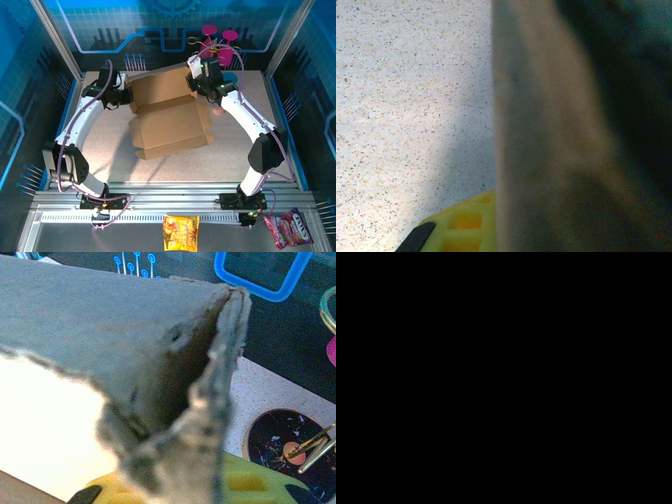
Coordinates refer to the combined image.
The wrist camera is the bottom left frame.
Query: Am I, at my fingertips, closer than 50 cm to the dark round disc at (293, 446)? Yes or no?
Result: Yes.
